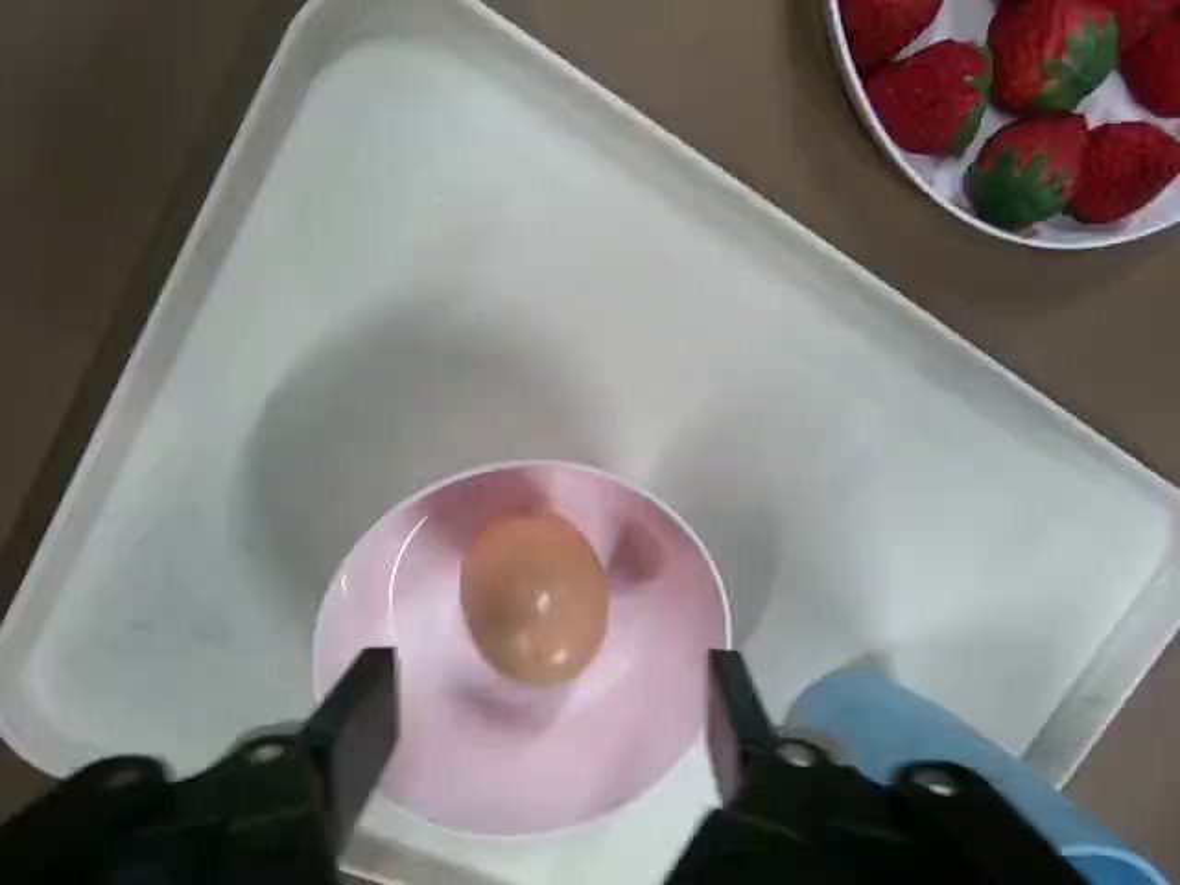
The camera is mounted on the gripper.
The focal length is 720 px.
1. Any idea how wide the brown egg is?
Roughly 44 mm
